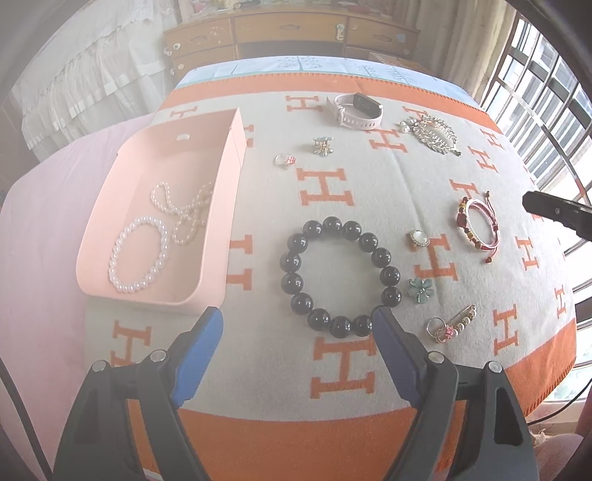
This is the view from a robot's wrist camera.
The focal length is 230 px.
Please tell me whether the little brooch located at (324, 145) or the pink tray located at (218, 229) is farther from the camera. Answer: The little brooch.
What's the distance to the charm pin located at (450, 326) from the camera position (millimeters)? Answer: Approx. 146 mm.
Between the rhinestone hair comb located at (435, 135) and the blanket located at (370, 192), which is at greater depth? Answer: The rhinestone hair comb.
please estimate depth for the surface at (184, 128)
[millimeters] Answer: Approx. 188 mm.
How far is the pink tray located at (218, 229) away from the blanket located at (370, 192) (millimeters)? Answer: Approx. 134 mm.
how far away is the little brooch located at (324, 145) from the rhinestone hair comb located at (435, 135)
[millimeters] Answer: Approx. 170 mm.
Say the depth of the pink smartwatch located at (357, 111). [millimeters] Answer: Approx. 249 mm.
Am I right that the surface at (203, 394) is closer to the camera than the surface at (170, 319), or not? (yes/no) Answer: Yes.
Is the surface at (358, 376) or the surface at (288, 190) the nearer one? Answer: The surface at (358, 376).
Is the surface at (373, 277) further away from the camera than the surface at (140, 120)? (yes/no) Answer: No.
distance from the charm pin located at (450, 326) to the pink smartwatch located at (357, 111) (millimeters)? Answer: Approx. 268 mm.
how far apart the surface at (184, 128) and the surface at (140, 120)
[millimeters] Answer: Approx. 500 mm.
